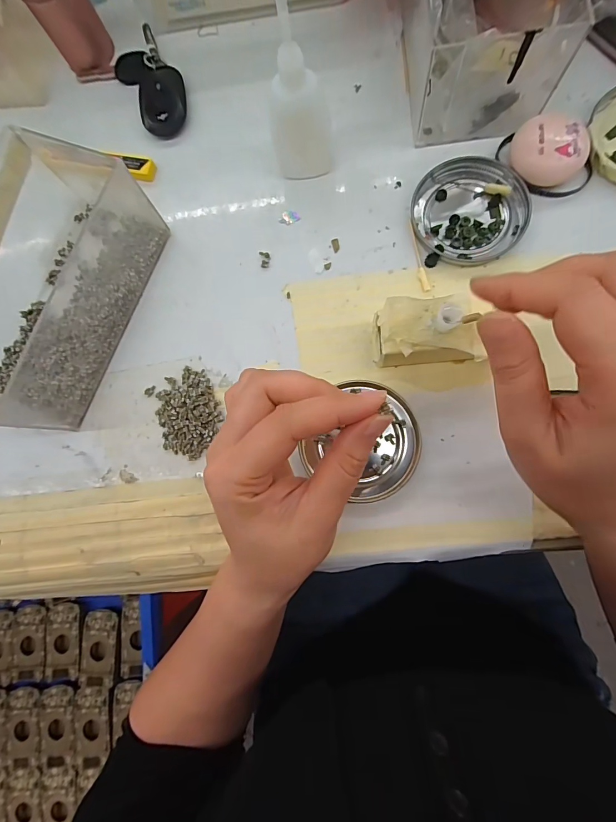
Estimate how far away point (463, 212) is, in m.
0.269
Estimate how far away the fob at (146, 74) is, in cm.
31.8
